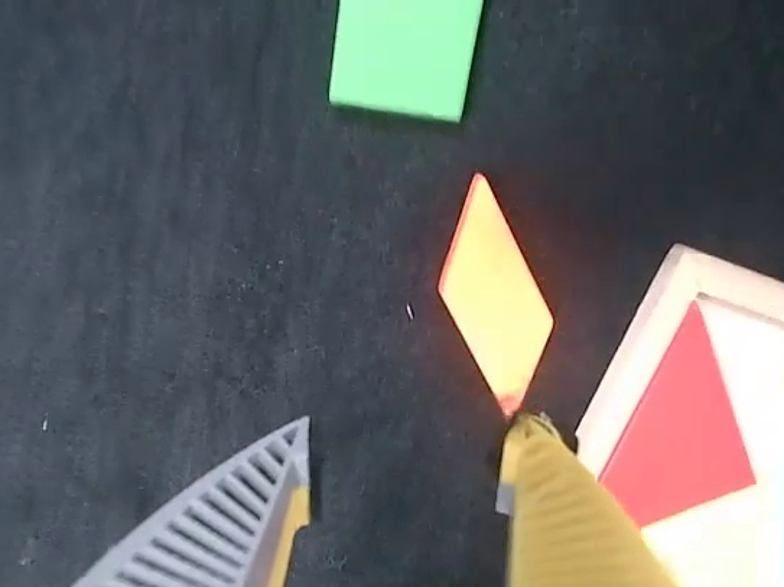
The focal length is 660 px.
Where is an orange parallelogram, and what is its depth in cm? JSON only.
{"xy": [494, 296], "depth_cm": 18.7}
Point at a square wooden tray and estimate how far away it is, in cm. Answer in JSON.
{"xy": [631, 348], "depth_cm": 19.6}
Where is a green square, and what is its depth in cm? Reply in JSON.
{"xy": [407, 55], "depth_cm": 16.2}
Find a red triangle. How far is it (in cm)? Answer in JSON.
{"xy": [682, 418], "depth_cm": 20.3}
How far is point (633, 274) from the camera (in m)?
0.190
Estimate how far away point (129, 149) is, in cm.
17.8
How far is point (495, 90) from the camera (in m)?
0.173
